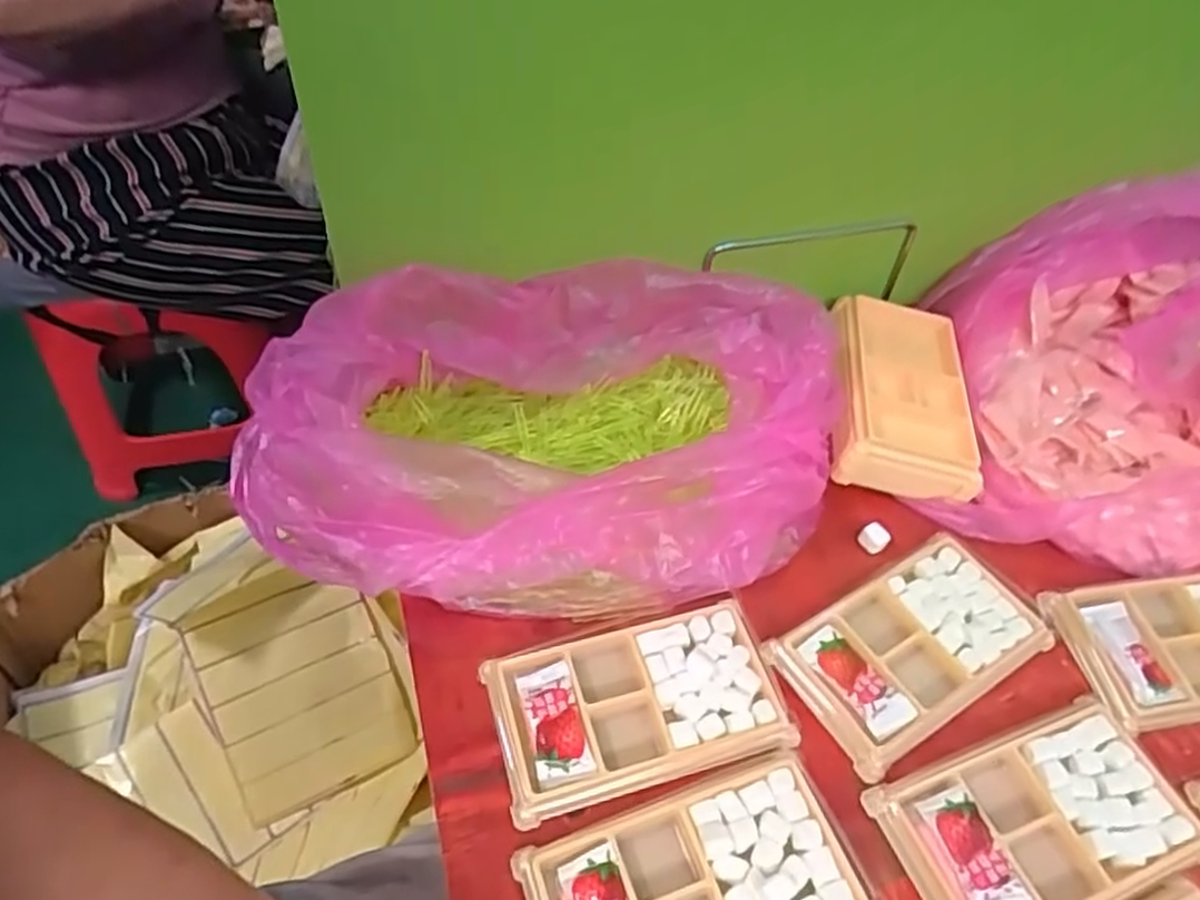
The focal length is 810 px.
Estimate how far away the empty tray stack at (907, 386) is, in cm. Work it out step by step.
Edge pixels: (907, 307), (907, 498)
True span ≈ 12.1 cm
Span in pixels = 498 - 307 = 191 px
Distance = focal length × true span / span in pixels = 810 × 12.1 / 191 = 51.3 cm
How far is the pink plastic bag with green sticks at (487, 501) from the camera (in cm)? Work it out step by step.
Edge pixels: (234, 442), (828, 442)
True span ≈ 32.7 cm
Span in pixels = 828 - 234 = 594 px
Distance = focal length × true span / span in pixels = 810 × 32.7 / 594 = 44.6 cm
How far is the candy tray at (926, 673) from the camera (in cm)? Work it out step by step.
Edge pixels: (816, 718), (995, 576)
True span ≈ 12.0 cm
Span in pixels = √((995 - 816)² + (718 - 576)²) = 228 px
Distance = focal length × true span / span in pixels = 810 × 12.0 / 228 = 42.6 cm
